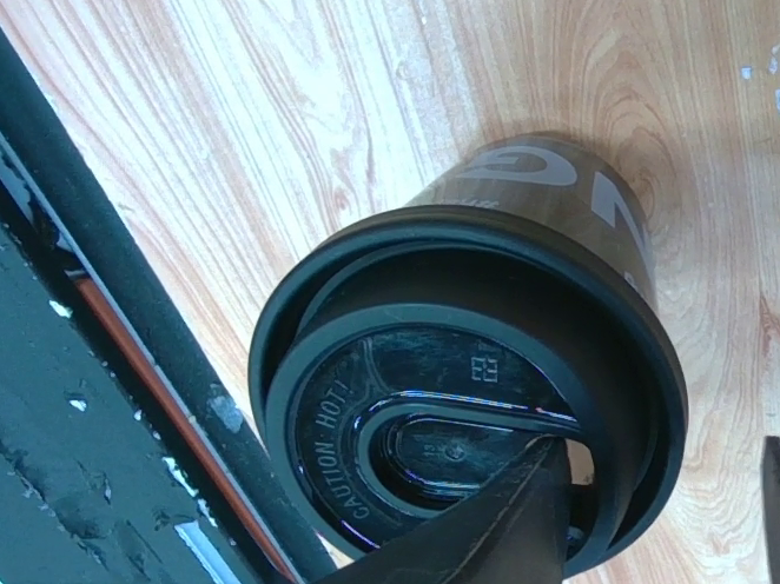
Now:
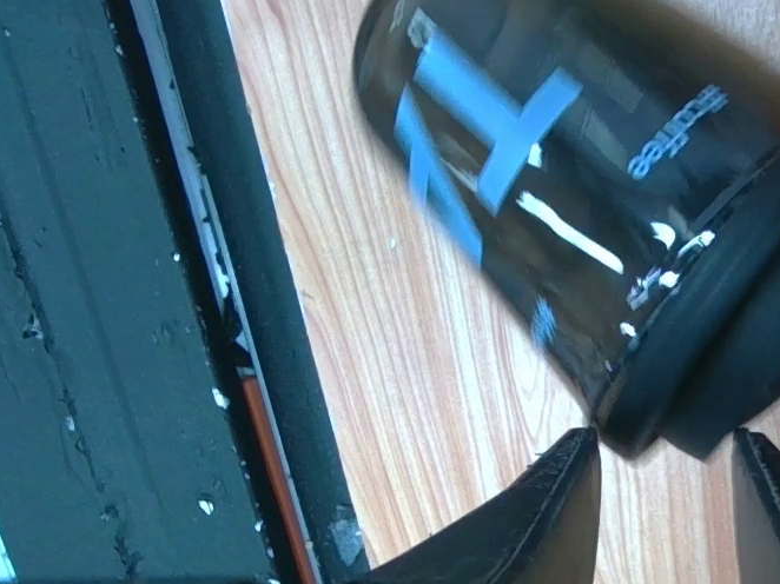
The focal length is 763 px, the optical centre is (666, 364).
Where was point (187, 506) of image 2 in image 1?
[58, 406]
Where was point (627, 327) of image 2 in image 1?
moved
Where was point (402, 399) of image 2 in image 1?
[251, 297]
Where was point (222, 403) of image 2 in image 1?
[63, 313]
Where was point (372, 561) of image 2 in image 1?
[257, 432]
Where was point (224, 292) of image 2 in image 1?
[26, 197]
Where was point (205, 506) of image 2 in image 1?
[77, 404]
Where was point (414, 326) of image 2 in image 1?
[246, 231]
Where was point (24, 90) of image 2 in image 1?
out of view
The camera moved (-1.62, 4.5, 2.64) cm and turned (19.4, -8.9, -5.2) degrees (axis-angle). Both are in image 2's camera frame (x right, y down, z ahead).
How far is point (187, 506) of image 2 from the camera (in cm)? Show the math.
In image 1: (58, 406)
Lens distortion: too large to triangulate
Depth: about 27.3 cm
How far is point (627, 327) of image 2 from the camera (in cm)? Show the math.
In image 1: it moved, so can't triangulate
Depth: about 13.2 cm
